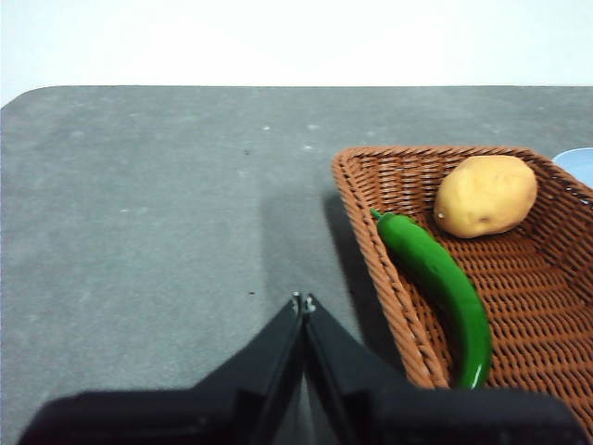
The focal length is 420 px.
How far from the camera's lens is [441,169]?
379mm

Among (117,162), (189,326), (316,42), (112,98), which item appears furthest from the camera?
(316,42)

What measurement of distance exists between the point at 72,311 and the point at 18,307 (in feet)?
0.122

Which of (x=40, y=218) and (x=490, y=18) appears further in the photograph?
(x=490, y=18)

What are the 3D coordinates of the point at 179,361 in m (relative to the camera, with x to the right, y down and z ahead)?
(-0.073, 0.081, 0.247)

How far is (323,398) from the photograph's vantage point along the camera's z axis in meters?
0.092

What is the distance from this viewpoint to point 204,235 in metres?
0.351

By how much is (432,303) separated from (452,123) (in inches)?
15.49

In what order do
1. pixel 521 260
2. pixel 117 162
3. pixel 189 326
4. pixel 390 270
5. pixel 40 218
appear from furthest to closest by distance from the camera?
pixel 117 162
pixel 40 218
pixel 521 260
pixel 189 326
pixel 390 270

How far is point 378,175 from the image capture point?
1.219 ft

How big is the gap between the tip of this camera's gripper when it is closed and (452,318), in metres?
0.158

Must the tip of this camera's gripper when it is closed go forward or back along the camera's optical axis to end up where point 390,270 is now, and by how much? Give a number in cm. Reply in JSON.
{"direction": "forward", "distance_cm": 9.5}

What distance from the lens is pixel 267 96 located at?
0.664 meters

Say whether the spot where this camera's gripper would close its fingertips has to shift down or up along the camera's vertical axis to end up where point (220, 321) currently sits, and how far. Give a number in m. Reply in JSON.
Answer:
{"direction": "down", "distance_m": 0.037}

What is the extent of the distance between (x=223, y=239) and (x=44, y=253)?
133 mm

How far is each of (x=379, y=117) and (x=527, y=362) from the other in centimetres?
43.6

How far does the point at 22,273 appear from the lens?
30.1cm

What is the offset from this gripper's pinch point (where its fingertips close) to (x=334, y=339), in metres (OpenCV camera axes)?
(0.007, 0.000, -0.034)

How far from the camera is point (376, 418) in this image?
5.2 cm

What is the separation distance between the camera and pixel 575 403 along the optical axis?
226 millimetres

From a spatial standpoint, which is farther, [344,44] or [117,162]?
[344,44]

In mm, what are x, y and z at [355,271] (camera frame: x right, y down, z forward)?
(40, 37, 322)

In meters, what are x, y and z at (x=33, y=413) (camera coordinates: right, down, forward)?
(-0.138, 0.098, 0.216)

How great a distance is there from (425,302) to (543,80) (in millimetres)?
703

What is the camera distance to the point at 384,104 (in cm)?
66.1

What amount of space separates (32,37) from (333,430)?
0.732 m
